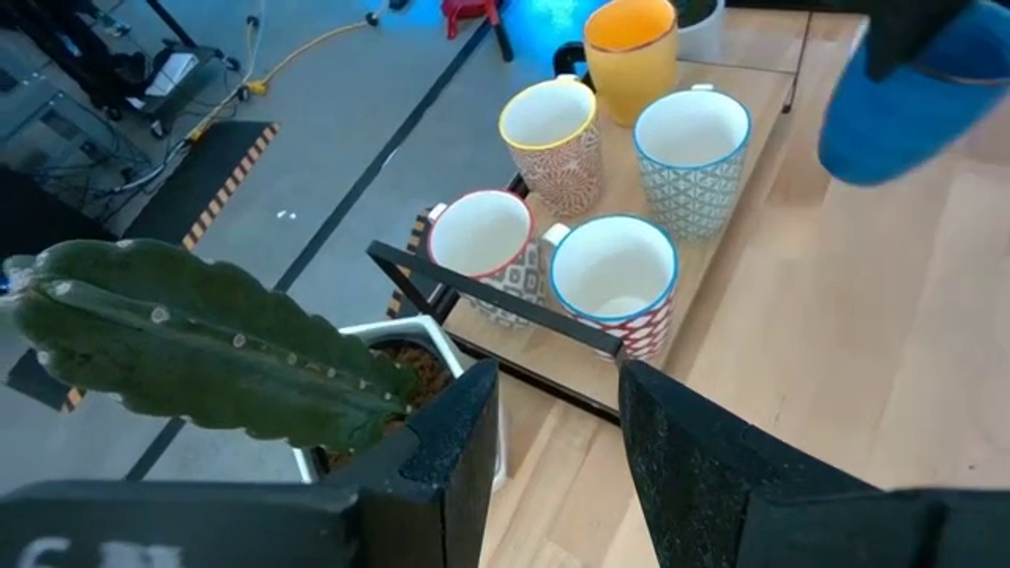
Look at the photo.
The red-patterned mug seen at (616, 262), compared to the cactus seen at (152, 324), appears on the right side in the image.
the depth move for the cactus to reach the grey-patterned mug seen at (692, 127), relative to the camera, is farther
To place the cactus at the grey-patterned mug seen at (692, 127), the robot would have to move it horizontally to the right in the image.
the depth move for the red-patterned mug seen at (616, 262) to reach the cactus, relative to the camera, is closer
